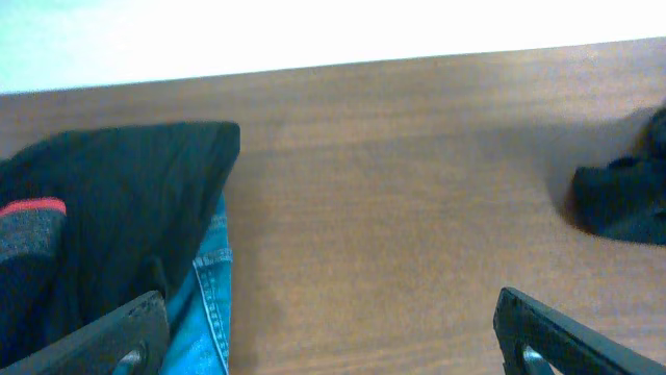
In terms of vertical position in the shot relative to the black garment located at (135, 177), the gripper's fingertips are further down.
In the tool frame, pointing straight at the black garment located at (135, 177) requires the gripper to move down.
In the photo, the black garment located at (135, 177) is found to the left of the gripper.
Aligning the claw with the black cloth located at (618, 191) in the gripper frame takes 0.299 m to the right and 0.085 m down.
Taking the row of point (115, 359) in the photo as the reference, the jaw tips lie above it.
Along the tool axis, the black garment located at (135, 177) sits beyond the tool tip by 0.208 m.
